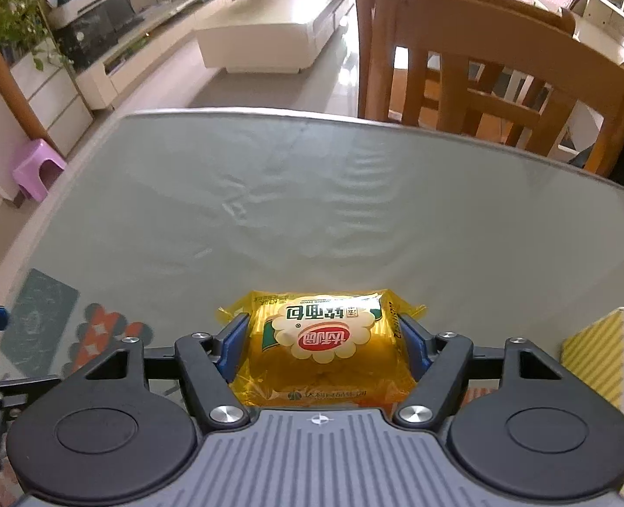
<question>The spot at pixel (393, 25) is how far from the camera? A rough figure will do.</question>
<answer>Approx. 16 in</answer>
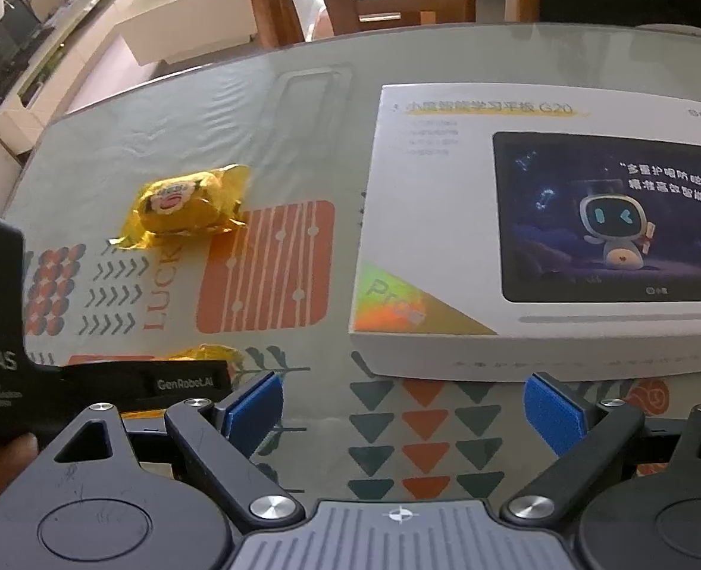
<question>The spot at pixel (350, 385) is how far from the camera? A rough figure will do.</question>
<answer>Approx. 11 in</answer>
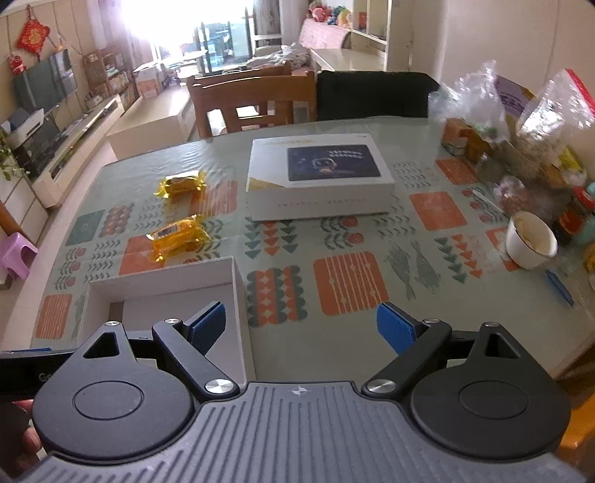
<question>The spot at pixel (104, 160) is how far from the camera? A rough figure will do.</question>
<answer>Approx. 89 in</answer>
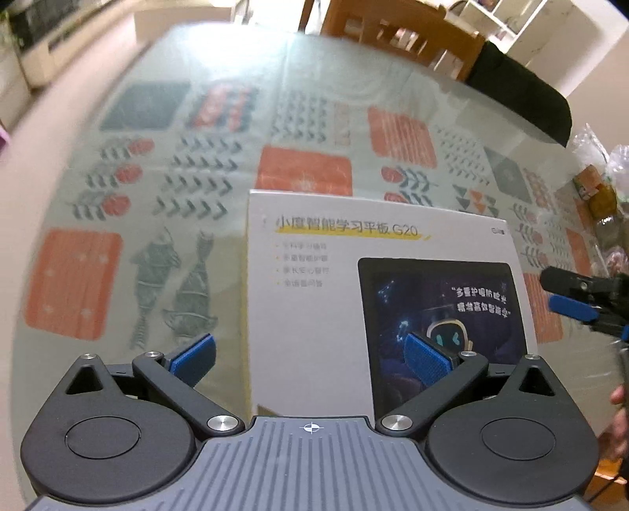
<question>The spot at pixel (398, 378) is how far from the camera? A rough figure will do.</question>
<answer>Approx. 7 in</answer>
